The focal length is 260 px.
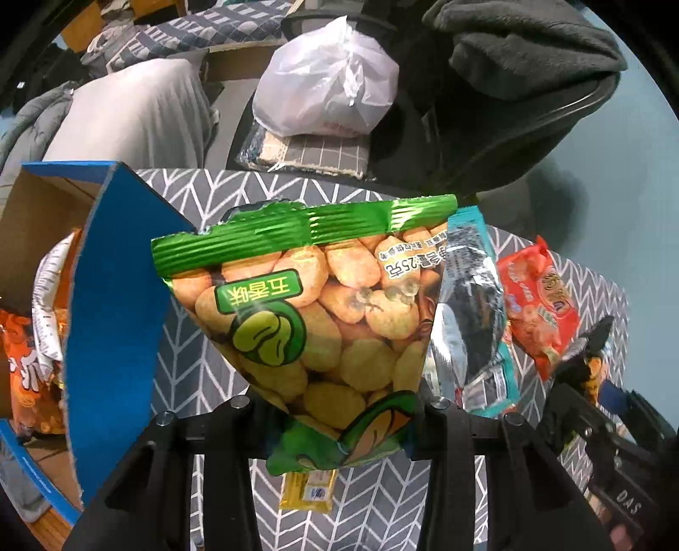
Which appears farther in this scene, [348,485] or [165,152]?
[165,152]

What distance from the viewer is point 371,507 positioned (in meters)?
0.178

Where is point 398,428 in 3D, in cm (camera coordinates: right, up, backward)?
(1.9, -4.6, -7.3)

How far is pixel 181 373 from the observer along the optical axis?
7.16 inches

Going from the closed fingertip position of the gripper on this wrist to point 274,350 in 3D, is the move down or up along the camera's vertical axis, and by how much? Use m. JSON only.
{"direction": "up", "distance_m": 0.019}

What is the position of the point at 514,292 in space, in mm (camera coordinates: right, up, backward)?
(152, -6, -189)

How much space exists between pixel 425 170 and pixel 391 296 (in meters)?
0.502

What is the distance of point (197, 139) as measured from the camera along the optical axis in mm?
829

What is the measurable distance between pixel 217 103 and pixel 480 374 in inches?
57.99

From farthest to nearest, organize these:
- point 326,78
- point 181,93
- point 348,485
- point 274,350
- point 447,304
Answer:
point 181,93 > point 326,78 > point 348,485 > point 447,304 > point 274,350

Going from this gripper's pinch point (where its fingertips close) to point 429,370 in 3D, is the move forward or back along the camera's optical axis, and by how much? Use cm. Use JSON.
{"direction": "forward", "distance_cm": 2.8}

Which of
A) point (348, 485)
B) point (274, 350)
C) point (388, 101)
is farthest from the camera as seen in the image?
point (388, 101)

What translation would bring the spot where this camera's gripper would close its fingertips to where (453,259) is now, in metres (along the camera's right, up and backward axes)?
(0.074, 0.051, -0.025)

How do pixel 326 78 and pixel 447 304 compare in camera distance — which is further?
pixel 326 78

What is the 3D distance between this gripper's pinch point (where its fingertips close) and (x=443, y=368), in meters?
0.075

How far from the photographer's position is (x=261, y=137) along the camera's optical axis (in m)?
0.416

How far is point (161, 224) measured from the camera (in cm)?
15.0

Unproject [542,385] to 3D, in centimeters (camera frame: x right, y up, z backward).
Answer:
(22.9, -11.2, -20.9)

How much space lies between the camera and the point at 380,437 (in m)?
0.072

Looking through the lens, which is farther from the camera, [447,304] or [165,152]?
[165,152]

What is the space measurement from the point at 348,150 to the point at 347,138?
0.028 meters

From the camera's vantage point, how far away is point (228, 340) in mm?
60

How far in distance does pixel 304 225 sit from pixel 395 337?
3.6 centimetres

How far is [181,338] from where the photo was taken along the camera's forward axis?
186 mm

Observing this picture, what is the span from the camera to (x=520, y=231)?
2.019 ft

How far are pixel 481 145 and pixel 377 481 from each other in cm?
36.9

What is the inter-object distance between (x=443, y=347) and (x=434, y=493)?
0.388ft
